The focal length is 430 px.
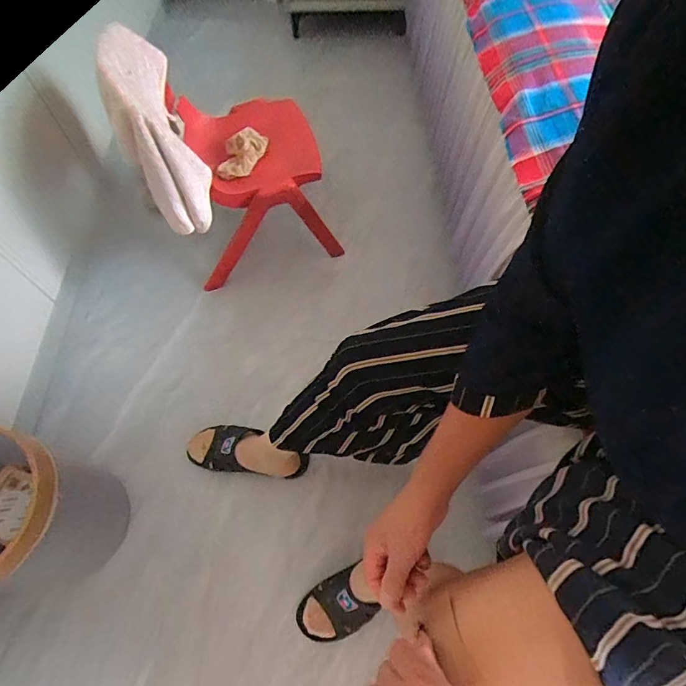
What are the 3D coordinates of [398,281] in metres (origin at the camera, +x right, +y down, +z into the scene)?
(0.151, -0.166, 1.165)

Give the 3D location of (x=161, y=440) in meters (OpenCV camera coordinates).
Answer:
(-0.385, 0.206, 0.909)

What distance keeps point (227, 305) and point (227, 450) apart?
1.248 ft

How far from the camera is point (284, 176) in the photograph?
1.044m

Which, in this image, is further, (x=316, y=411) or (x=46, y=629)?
(x=46, y=629)

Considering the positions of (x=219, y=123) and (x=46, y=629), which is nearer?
(x=46, y=629)

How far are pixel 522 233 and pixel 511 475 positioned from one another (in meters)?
0.374

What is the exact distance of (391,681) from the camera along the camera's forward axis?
12.79 inches

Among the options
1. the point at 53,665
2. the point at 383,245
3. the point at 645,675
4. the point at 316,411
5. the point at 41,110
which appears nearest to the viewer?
the point at 645,675

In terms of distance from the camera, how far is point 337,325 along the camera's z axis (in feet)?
3.556

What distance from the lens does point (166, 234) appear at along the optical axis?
1051 mm

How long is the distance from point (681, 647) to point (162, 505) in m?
0.818

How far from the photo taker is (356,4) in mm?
1413

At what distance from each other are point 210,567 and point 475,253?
80.0 cm

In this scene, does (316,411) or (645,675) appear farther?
(316,411)

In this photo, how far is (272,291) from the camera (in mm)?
1082

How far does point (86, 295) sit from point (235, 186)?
0.436 m

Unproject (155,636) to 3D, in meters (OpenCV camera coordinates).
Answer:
(-0.347, 0.542, 0.793)

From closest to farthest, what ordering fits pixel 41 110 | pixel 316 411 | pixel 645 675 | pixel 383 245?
pixel 645 675 < pixel 316 411 < pixel 41 110 < pixel 383 245

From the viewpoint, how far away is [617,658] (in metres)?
0.325

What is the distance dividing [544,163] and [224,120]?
2.286 feet

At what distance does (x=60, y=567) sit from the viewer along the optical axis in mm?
791

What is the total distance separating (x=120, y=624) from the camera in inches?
31.25
